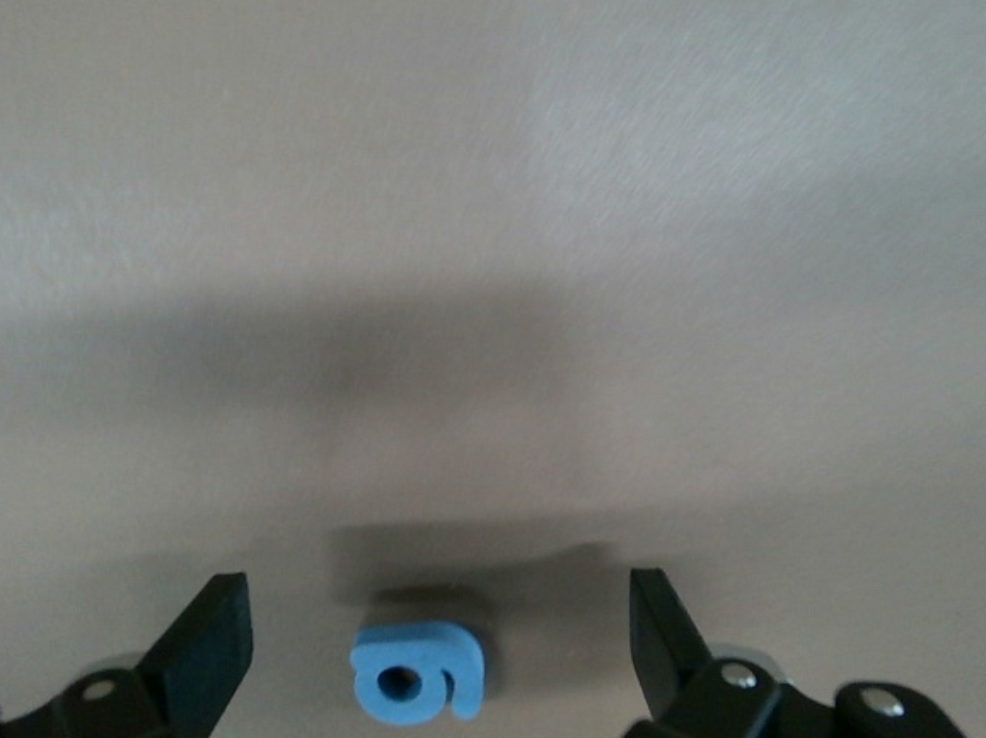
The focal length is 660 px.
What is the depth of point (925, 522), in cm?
16.0
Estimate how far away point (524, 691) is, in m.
0.171
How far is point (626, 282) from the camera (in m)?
0.155
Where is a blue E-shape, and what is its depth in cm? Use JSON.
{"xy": [413, 667], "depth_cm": 16.1}
